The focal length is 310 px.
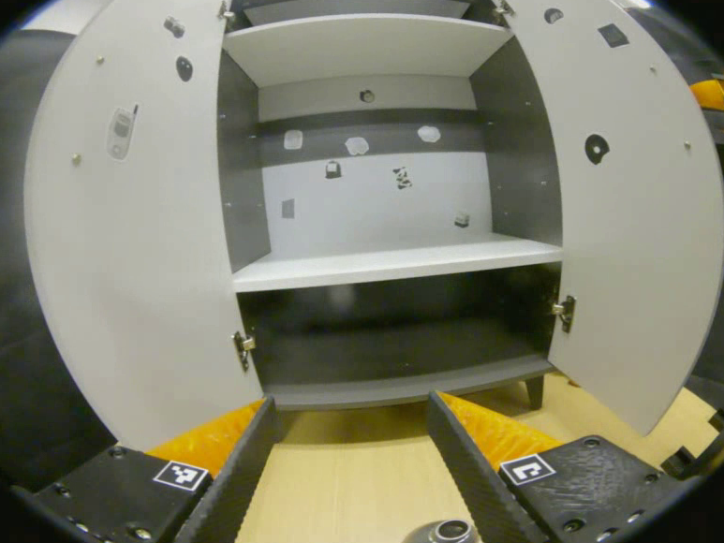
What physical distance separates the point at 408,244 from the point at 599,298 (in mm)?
351

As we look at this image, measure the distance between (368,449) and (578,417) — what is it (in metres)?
0.361

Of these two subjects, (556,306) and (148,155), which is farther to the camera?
(556,306)

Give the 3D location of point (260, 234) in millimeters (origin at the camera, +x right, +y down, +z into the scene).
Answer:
(-189, -79, 534)

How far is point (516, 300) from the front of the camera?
19.25 inches

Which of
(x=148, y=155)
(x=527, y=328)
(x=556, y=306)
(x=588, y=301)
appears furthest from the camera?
(x=527, y=328)

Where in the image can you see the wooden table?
(335, 499)

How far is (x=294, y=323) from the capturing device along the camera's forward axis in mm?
587

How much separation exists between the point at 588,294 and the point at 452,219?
360 mm

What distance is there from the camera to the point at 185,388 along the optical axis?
0.672 feet

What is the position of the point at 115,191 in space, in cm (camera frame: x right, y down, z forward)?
(-16.4, -6.1, 14.3)

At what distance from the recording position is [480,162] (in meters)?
0.572

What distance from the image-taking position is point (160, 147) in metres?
0.189

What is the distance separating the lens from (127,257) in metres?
0.159

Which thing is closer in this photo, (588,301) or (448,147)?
(588,301)

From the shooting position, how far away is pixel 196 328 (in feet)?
0.790

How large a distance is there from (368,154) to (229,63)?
34.0 centimetres

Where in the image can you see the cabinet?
(391, 260)

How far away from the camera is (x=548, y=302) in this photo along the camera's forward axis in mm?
377
